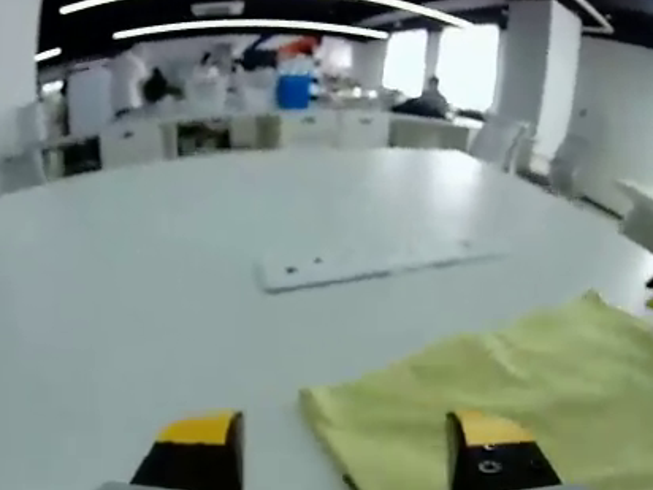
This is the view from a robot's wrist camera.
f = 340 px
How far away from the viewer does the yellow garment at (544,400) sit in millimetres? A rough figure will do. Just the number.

184

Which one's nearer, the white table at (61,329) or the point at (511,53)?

white table at (61,329)

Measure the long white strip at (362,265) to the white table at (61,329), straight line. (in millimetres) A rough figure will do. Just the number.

308

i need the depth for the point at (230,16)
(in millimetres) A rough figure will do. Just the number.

5184

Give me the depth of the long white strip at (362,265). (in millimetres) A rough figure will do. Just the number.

349

